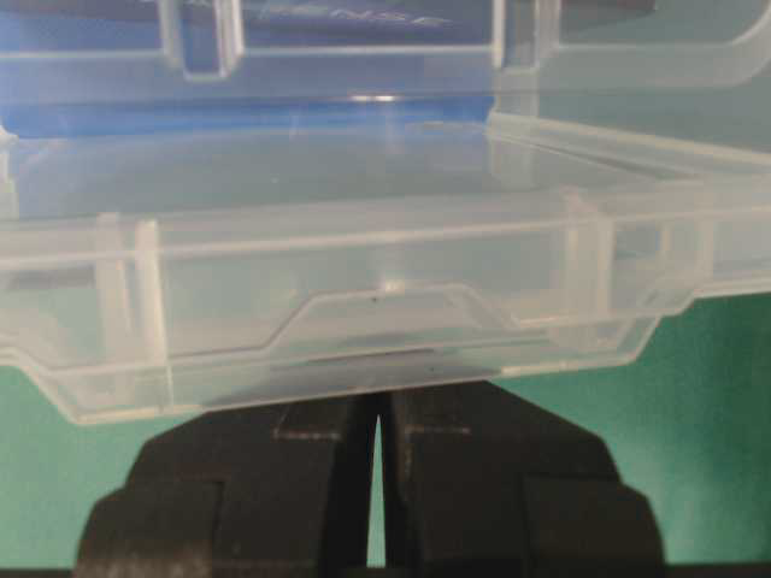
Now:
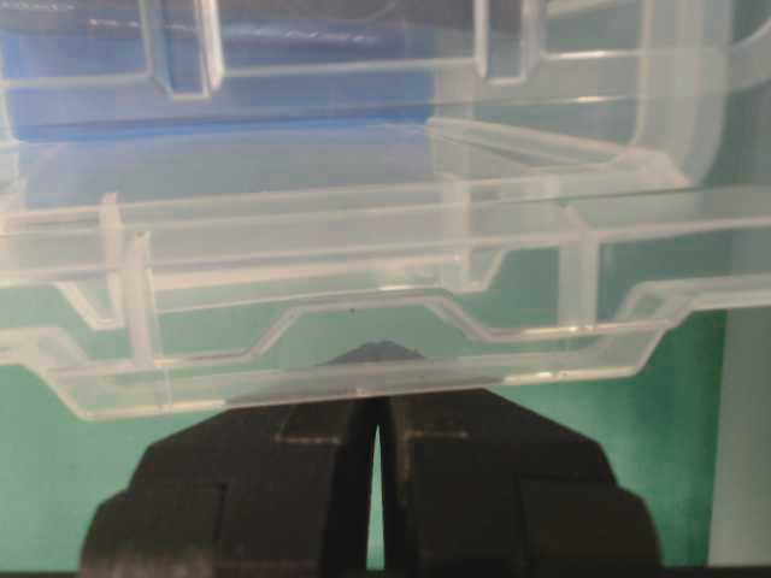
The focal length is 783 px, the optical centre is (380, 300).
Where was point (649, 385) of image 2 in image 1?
[722, 421]
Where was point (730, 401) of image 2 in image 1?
out of view
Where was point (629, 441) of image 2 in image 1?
[696, 483]
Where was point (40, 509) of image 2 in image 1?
[30, 555]
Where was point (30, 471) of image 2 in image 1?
[20, 512]
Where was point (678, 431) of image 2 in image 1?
[751, 472]
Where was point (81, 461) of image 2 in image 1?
[78, 501]
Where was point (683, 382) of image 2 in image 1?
[759, 417]
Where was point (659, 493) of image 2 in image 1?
[727, 540]
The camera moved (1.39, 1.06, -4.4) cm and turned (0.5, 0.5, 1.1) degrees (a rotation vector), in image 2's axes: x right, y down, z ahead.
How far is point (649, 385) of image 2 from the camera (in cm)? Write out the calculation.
Match in image 1: (722, 421)
Lens distortion: small
Corrected for the turn = (722, 421) rotated by (-0.5, -0.5, -1.1) degrees = (717, 421)
Parallax in x = 717 − 649 = 68 px
Pixels from centre = 717 − 380 = 337 px
Depth = (focal length × move right − pixels from centre × move ahead) ÷ parallax = (783 × 1.39 − 337 × (-4.4)) ÷ 68 = (1088.37 − (-1482.8)) ÷ 68 = 2571.17 ÷ 68 = 37.8 cm
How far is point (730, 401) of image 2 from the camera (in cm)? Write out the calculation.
Match in image 1: out of view, so can't triangulate
Depth ≈ 39.3 cm
